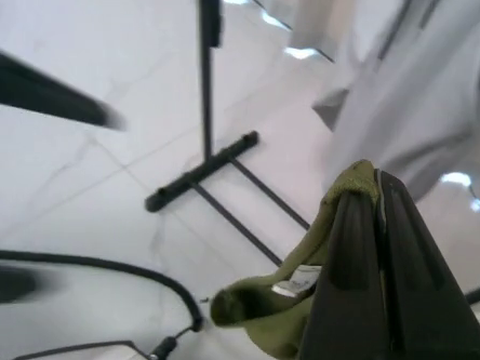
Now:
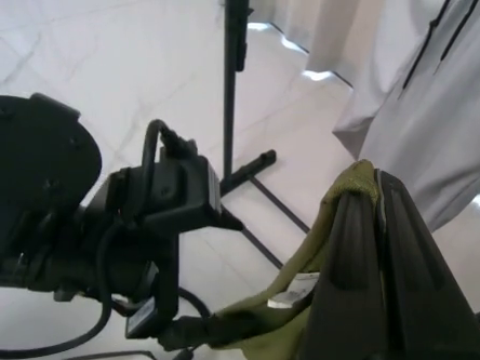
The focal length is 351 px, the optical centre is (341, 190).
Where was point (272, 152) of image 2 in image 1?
[255, 134]
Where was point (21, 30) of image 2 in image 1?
out of view
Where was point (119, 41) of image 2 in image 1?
[87, 16]
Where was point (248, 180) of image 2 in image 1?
[229, 162]
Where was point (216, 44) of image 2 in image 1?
[193, 20]
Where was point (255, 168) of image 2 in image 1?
[237, 150]
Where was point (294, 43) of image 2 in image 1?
[276, 19]
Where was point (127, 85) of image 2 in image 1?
[98, 64]
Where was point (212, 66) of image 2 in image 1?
[189, 43]
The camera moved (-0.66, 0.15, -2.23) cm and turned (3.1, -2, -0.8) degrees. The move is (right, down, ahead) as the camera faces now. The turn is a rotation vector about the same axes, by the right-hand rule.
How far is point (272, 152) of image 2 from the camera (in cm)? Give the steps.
Match in image 1: (255, 134)
Lens distortion: small
Without the rotation = (255, 134) rotated by (-3.1, 2, 0.8) degrees = (269, 153)
Shift in x = 269 - 272 = -3 px, too small to triangulate
Estimated depth ~ 117.2 cm
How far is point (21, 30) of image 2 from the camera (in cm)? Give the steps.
Match in image 1: out of view, so can't triangulate
Estimated depth ~ 122.2 cm
